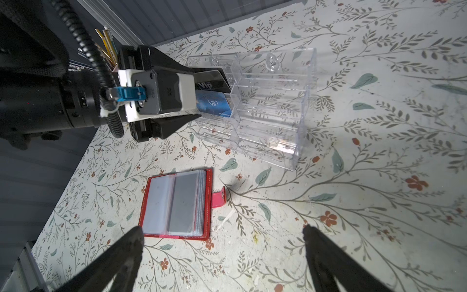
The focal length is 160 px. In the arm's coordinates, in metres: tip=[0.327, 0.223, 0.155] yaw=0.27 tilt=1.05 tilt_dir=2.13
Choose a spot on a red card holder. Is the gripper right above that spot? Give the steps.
Red card holder: at (176, 204)
Where the gripper would land: (276, 240)
Gap right in the picture ~ -0.157 m
Gap up in the picture ~ 0.050 m
Picture right, in the arm's axes = (cos(yaw), sin(yaw)) = (cos(0.27), sin(0.27)) = (0.964, 0.267)
Picture up, in the arm's axes = (-sin(yaw), cos(yaw)) = (-0.267, 0.964)
Move = gap right * picture right + gap up * picture up = -0.157 * (0.964, 0.267) + 0.050 * (-0.267, 0.964) = (-0.165, 0.006) m
New position = tip + move = (0.327, 0.223) + (-0.165, 0.006) = (0.162, 0.229) m
Distance to move = sqrt((-0.165)**2 + 0.006**2) = 0.165 m
Lined up (within 0.02 m)? 0.165 >= 0.02, so no
